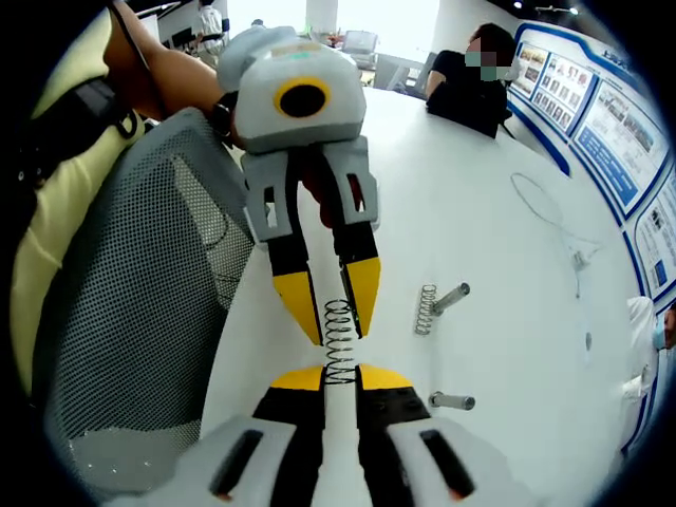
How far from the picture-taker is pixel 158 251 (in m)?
0.15

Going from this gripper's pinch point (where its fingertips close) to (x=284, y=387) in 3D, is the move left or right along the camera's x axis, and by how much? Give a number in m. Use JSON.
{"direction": "left", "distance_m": 0.027}

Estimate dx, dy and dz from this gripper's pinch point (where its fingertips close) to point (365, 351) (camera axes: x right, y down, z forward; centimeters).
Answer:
(1.8, 2.2, 6.9)

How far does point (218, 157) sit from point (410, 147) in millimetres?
331

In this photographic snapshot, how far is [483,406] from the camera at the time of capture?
166 millimetres

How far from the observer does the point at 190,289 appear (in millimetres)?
187

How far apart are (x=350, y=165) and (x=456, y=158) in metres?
0.36

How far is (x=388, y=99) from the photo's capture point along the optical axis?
19.52 inches

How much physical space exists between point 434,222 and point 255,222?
9.24 inches

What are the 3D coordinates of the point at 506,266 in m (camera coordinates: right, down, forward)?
(0.234, 0.008, 0.254)

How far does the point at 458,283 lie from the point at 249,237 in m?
0.26

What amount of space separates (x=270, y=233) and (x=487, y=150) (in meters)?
0.57

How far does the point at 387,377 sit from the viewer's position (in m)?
0.09

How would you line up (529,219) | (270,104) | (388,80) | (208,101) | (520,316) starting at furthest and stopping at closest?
(388,80), (529,219), (520,316), (208,101), (270,104)

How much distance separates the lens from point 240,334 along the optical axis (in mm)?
191

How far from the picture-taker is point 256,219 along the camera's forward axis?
4.87 inches

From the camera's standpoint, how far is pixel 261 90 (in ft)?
0.26

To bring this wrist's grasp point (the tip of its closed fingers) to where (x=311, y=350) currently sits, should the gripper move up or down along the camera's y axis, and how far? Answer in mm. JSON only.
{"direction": "down", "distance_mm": 20}

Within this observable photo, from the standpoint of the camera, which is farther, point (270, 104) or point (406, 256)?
point (406, 256)

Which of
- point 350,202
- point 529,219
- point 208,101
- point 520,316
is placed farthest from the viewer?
point 529,219

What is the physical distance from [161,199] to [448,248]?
320mm

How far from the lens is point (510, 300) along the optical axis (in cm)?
22.9

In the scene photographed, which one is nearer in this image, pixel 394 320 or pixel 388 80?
pixel 394 320

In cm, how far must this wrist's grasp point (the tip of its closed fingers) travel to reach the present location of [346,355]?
7.0

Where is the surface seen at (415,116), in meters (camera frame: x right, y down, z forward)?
(0.184, -0.361, 0.451)

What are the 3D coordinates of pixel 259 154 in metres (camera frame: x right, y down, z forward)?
(-0.054, -0.069, 0.127)

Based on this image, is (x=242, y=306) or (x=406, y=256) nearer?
(x=242, y=306)
